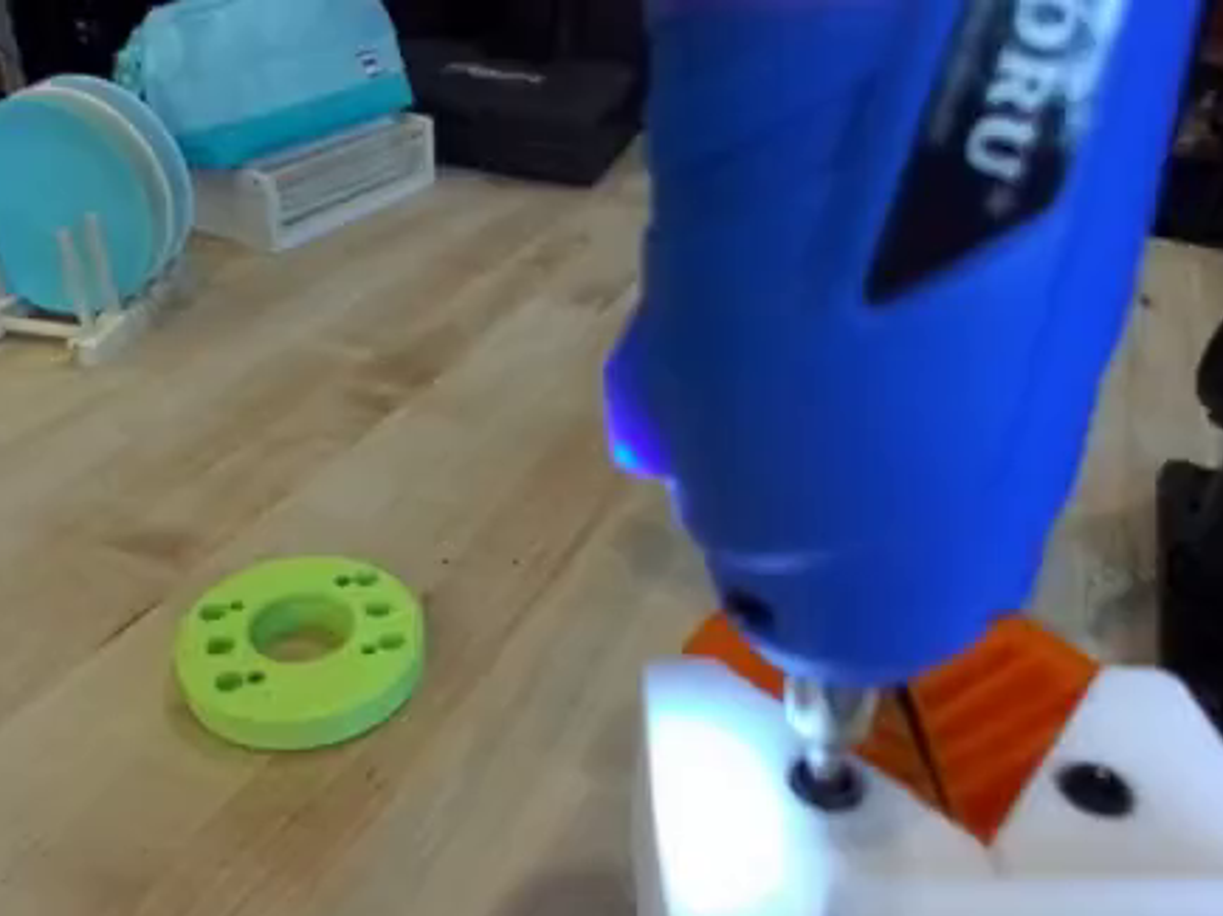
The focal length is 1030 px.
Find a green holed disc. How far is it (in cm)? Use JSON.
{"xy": [305, 632], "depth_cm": 40.6}
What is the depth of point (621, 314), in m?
0.671
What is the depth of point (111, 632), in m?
0.406
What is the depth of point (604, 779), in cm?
36.4
